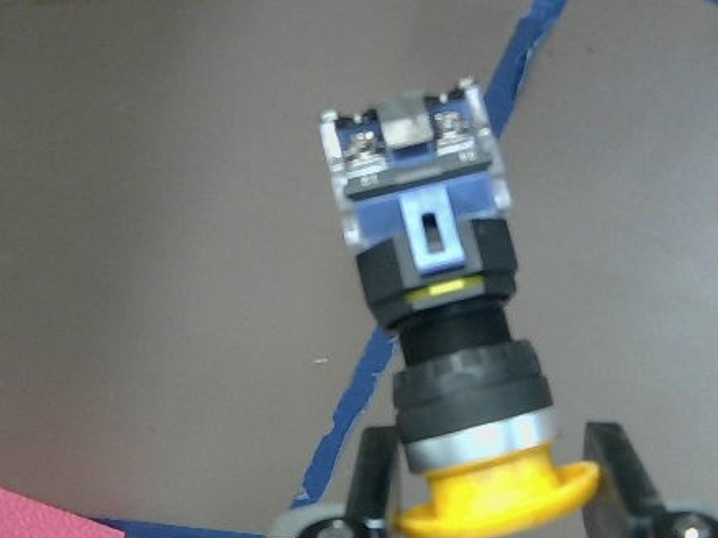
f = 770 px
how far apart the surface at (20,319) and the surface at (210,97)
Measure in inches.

It's about 3.4 inches.

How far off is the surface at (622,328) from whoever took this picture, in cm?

I'd say 25.6 centimetres.

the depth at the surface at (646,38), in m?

0.200 metres.

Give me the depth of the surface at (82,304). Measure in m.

The surface at (82,304) sits about 0.226 metres away.

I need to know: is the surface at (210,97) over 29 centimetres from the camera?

No

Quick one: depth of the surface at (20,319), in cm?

22.7 centimetres from the camera.

